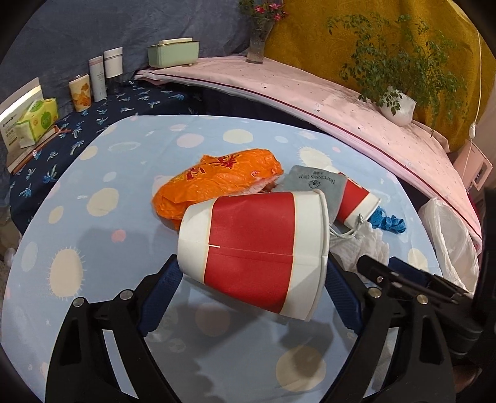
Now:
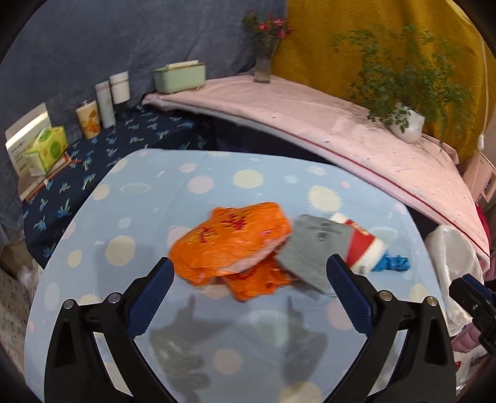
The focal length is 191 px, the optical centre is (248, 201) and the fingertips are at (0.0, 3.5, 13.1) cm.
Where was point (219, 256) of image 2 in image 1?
[206, 190]
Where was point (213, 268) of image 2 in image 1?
[198, 201]
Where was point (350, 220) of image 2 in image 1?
[343, 173]
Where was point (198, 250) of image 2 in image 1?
[183, 186]
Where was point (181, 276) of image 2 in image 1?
[164, 217]
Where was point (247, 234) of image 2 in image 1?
[236, 171]
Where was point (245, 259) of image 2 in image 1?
[234, 194]
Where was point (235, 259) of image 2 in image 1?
[223, 193]
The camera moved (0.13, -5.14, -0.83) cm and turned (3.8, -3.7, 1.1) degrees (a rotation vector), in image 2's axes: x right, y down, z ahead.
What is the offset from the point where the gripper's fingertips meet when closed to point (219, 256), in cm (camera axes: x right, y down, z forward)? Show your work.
In image 1: (206, 190)
Lens distortion: small
Without the rotation = (206, 190) rotated by (-3.8, 3.7, -1.1) degrees = (219, 203)
Shift in y = 203 - 256 = -53 px
Pixels from centre = 203 - 201 = 2 px
Depth = (focal length * move down - pixels from centre * move ahead) / shift = (191 * (-5.14) - 2 * (-0.83)) / (-53) = (-981.74 - (-1.66)) / (-53) = -980.08 / (-53) = 18.5 cm
Right of the camera ≈ -2.9 cm
Down from the camera ≈ 5.5 cm
From the fingertips = (right, down, depth) - fingertips = (-2.9, 5.5, 18.5) - (0.0, 3.5, 13.1) = (-2.9, 2.0, 5.4) cm
Between the fingers? no
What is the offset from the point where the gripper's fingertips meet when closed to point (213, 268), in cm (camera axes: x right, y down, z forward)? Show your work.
In image 1: (198, 201)
Lens distortion: small
Without the rotation = (198, 201) rotated by (-3.8, 3.7, -1.1) degrees = (211, 214)
Shift in y = 214 - 268 = -54 px
Pixels from centre = 214 - 201 = 13 px
Depth = (focal length * move down - pixels from centre * move ahead) / shift = (191 * (-5.14) - 13 * (-0.83)) / (-54) = (-981.74 - (-10.79)) / (-54) = -970.95 / (-54) = 18.0 cm
Right of the camera ≈ -3.6 cm
Down from the camera ≈ 6.7 cm
From the fingertips = (right, down, depth) - fingertips = (-3.6, 6.7, 18.0) - (0.0, 3.5, 13.1) = (-3.6, 3.2, 4.9) cm
Between the fingers? no
